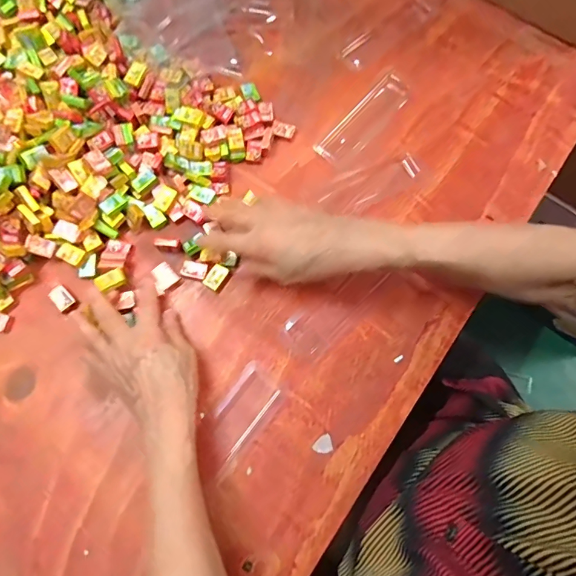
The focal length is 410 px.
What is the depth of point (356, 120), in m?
0.459
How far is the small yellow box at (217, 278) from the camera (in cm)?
41.5
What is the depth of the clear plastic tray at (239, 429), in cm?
38.1
